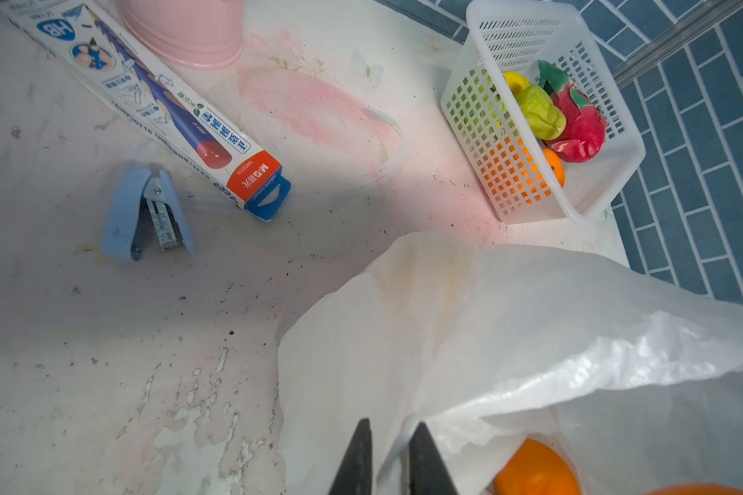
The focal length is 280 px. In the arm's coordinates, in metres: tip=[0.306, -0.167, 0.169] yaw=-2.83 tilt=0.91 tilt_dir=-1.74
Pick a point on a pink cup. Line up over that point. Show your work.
Pink cup: pixel (189, 29)
Spot straight below the gripper: (287, 385)
Offset right in the image ~ -0.107 m
Offset up in the image ~ 0.248 m
Image right, in the arm's axes = (cos(yaw), sin(yaw)) = (cos(-2.83), sin(-2.83)) = (-0.952, -0.307)
Image up, in the arm's axes = (-sin(yaw), cos(yaw)) = (0.307, -0.952)
Move = offset right * image right + offset up * image up = -0.107 * (-0.952, -0.307) + 0.248 * (0.307, -0.952) = (0.178, -0.203) m
Target = tip + move = (0.306, -0.167) + (0.178, -0.203) = (0.484, -0.370) m
Length of the move = sqrt(0.178**2 + (-0.203)**2) = 0.270 m
Lined up before moving (within 0.02 m)? 0.270 >= 0.02, so no
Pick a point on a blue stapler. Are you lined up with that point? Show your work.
Blue stapler: pixel (145, 201)
Spot straight below the gripper: (287, 385)
Offset right in the image ~ -0.113 m
Offset up in the image ~ 0.119 m
Image right, in the arm's axes = (cos(yaw), sin(yaw)) = (cos(-2.83), sin(-2.83)) = (-0.952, -0.307)
Image up, in the arm's axes = (-sin(yaw), cos(yaw)) = (0.307, -0.952)
Move = offset right * image right + offset up * image up = -0.113 * (-0.952, -0.307) + 0.119 * (0.307, -0.952) = (0.144, -0.079) m
Target = tip + move = (0.306, -0.167) + (0.144, -0.079) = (0.450, -0.246) m
Length of the move = sqrt(0.144**2 + (-0.079)**2) = 0.164 m
Lined up (within 0.02 m)? 0.164 >= 0.02, so no
